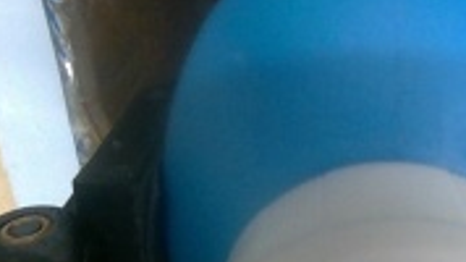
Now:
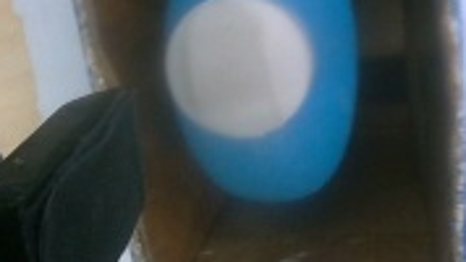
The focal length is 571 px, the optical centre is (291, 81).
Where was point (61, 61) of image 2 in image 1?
[17, 32]
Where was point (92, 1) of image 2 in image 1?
[84, 26]
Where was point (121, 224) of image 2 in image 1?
on the gripper
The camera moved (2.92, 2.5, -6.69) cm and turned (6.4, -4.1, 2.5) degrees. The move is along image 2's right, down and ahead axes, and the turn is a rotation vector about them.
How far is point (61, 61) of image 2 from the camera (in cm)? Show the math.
Same point in image 1: (17, 32)
Lens distortion: small
With the camera's turn undone = (17, 32) rotated by (-6.4, 4.1, -2.5) degrees = (66, 107)
Parallax in y = 107 - 61 = 46 px
Pixels from centre = 107 - 81 = 26 px
Depth = (focal length × move down - pixels from centre × move ahead) / parallax = (571 × 2.5 - 26 × (-6.69)) / 46 = (1427.5 - (-173.94)) / 46 = 1601.44 / 46 = 34.8 cm
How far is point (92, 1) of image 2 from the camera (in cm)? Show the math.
Same point in image 1: (84, 26)
Lens distortion: small
With the camera's turn undone = (84, 26) rotated by (-6.4, 4.1, -2.5) degrees = (129, 98)
Parallax in y = 98 - 1 = 97 px
Pixels from centre = 98 - 81 = 17 px
Depth = (focal length × move down - pixels from centre × move ahead) / parallax = (571 × 2.5 - 17 × (-6.69)) / 97 = (1427.5 - (-113.73)) / 97 = 1541.23 / 97 = 15.9 cm
